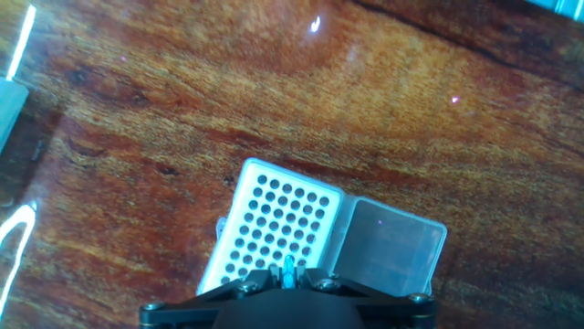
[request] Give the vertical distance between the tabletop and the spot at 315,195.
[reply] It's 5.8 centimetres up.
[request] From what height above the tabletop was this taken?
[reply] It's 38.4 centimetres up.
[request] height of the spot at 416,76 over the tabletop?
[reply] It's 0.0 centimetres up.
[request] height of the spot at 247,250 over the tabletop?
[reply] Its height is 5.7 centimetres.
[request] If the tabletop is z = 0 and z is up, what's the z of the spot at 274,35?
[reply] It's 0.0 centimetres up.
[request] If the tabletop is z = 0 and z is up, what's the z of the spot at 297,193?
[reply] Its height is 5.7 centimetres.
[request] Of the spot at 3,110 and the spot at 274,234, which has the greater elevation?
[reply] It's the spot at 274,234.
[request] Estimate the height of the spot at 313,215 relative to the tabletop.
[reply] Its height is 5.8 centimetres.
